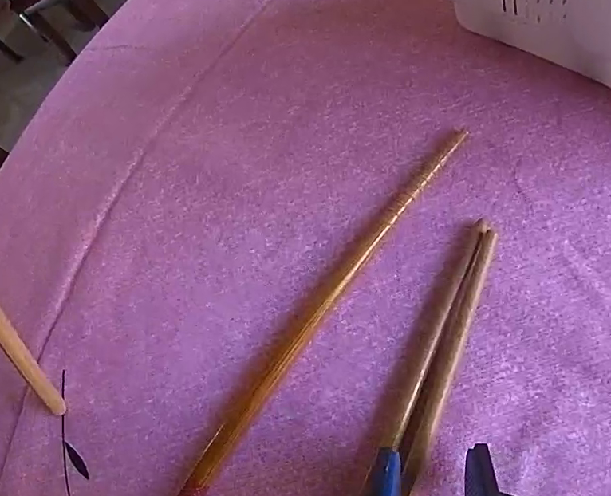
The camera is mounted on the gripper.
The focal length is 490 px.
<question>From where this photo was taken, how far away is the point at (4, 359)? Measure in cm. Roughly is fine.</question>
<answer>approx. 22 cm</answer>
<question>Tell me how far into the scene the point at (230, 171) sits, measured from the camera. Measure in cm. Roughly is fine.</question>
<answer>approx. 19 cm</answer>
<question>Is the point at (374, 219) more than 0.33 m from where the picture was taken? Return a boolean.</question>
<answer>false</answer>
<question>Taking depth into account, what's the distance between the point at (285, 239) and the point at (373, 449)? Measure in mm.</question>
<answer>approx. 76 mm</answer>
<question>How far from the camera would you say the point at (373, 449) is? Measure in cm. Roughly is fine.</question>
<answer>approx. 13 cm</answer>
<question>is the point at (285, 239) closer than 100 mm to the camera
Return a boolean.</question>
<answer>false</answer>
